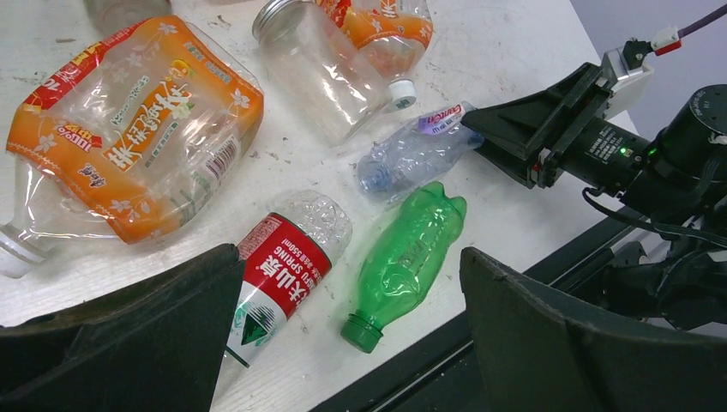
Q: How far apart are the jaw tips and the green bottle at pixel column 405, row 259? No need to be exact.
A: 17 cm
Q: How much more must the gripper move forward for its fingers to be level with the orange label at pixel column 99, row 135? No need to be exact.
A: 11 cm
Q: how much left or right till im lined up with the orange label at pixel column 99, row 135
No need to be exact.
A: 17 cm left
